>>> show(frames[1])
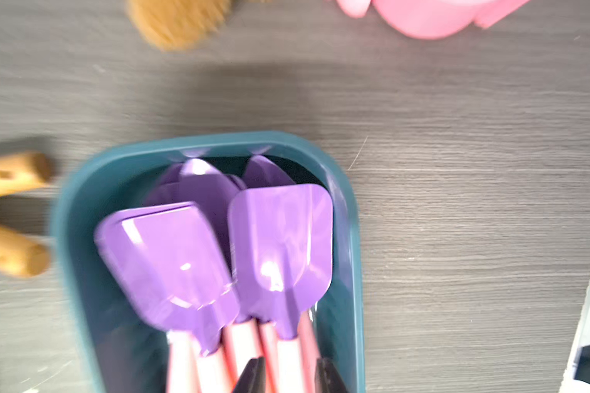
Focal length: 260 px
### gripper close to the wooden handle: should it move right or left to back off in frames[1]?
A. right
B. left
A. right

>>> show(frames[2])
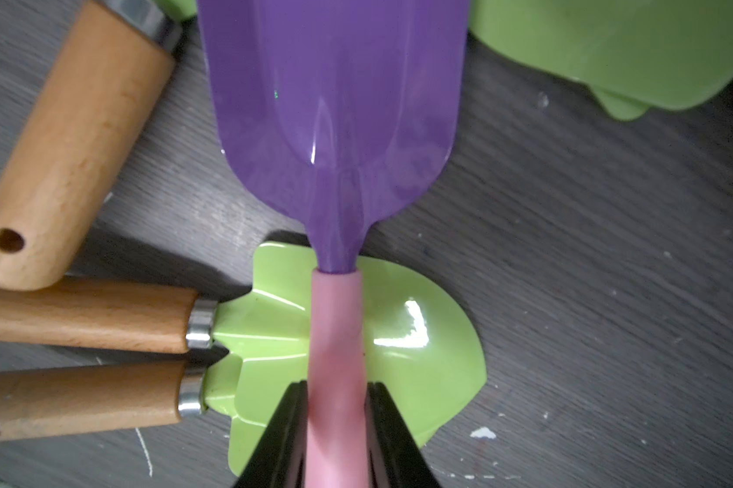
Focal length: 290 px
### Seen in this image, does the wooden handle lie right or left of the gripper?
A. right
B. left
B. left

